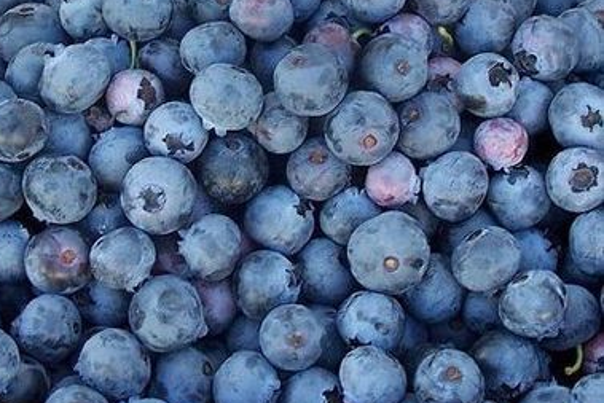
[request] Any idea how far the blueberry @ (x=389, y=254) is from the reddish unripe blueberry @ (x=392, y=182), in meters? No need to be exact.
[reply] 0.02
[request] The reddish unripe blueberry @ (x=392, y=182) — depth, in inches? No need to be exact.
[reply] 18
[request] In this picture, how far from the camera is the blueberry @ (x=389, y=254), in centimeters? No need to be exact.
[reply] 44
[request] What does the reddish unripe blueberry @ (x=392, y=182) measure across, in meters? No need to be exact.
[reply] 0.01
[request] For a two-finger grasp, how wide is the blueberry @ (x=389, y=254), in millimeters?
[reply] 17
